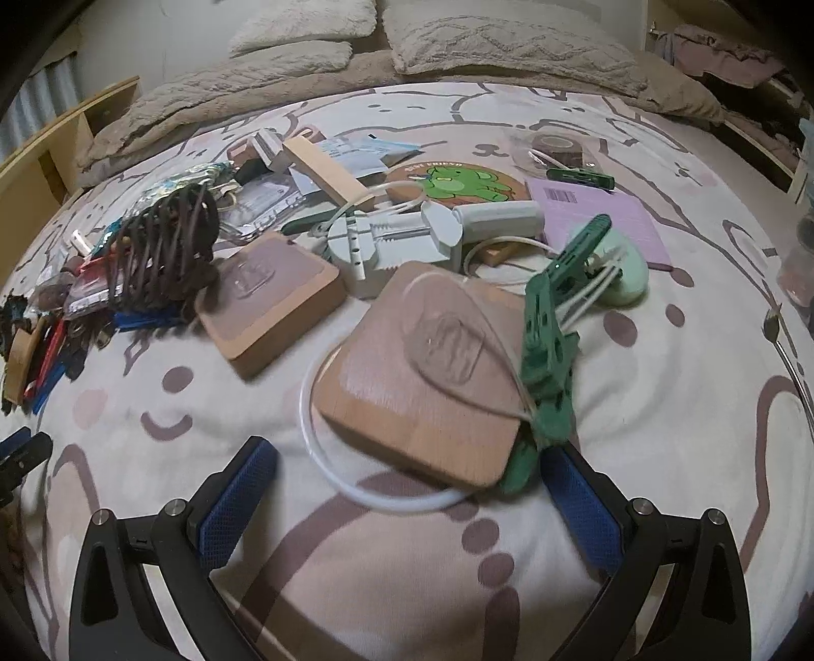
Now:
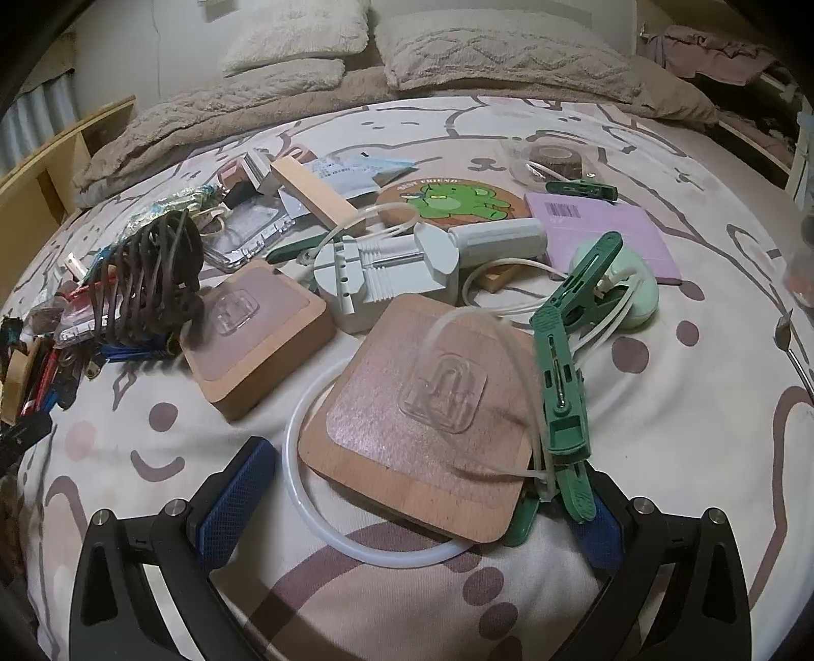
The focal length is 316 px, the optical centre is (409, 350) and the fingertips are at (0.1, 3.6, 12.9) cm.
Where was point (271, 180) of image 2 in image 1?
[282, 158]
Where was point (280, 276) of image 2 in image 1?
[294, 246]
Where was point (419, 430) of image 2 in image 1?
[423, 380]
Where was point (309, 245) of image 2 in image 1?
[321, 219]
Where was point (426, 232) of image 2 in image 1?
[432, 209]
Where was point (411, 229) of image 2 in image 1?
[418, 206]
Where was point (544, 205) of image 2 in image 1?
[543, 190]
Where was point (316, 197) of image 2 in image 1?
[327, 175]
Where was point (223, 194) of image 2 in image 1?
[233, 171]
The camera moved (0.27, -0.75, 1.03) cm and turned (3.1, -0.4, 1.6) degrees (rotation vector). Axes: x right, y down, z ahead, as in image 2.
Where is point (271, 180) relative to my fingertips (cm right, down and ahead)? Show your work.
Same point in image 1: (282, 158)
Lens distortion: too large to triangulate
Depth by eye ≈ 20.1 cm
Right of the camera ≈ -10.7 cm
Down from the camera ≈ -13.1 cm
Offset = (right, down, depth) − fingertips = (-10.7, -13.1, 20.1) − (0.1, 3.6, 12.9) = (-10.8, -16.7, 7.2) cm
Is that point where the fingertips would close? no
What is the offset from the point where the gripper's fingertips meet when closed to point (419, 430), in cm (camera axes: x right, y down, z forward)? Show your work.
Same point in image 1: (423, 380)
Lens distortion: small
Corrected for the turn = (423, 380) rotated by (-3.1, 0.4, -1.6) degrees = (426, 397)
Shift in y = 397 − 430 = -33 px
Pixels from centre = 397 − 350 = 47 px
Depth = (focal length × move down − pixels from centre × move ahead) ÷ shift = (316 × (-0.75) − 47 × 1.03) ÷ (-33) = (-237 − 48.41) ÷ (-33) = -285.41 ÷ (-33) = 8.6 cm
Right of the camera = (x − centre x) × depth ÷ focal length = (419 − 409) × 8.6 ÷ 316 = 0.3 cm
Down from the camera = (y − centre y) × depth ÷ focal length = (430 − 350) × 8.6 ÷ 316 = 2.2 cm
Offset = (right, down, depth) − fingertips = (0.3, 2.2, 8.6) − (0.1, 3.6, 12.9) = (0.2, -1.4, -4.3) cm
Is that point where the fingertips would close? no
